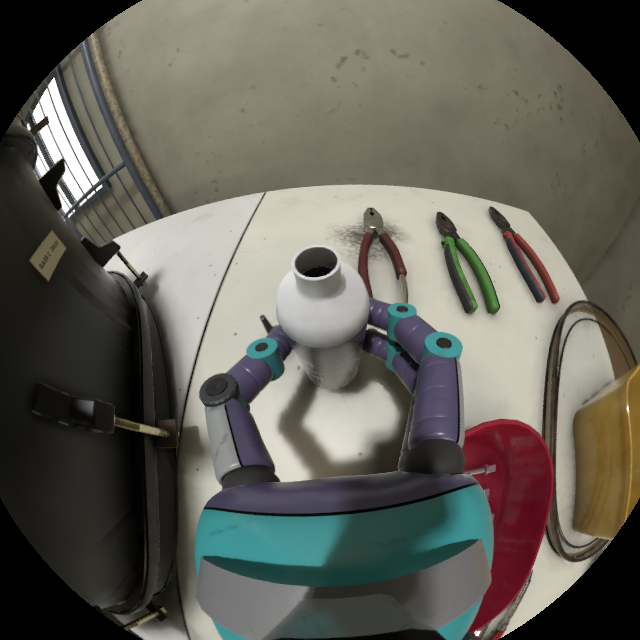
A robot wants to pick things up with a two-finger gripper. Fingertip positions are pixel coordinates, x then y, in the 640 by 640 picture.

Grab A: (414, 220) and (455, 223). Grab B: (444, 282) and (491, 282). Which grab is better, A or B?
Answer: B

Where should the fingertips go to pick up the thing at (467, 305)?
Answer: [[428, 244], [479, 253]]

